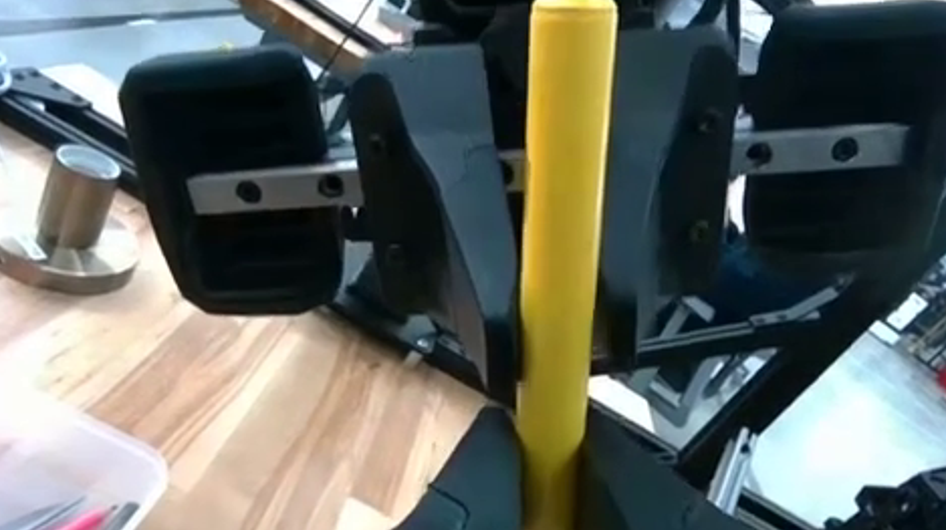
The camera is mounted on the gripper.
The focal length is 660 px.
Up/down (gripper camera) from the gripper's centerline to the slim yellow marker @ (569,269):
Up
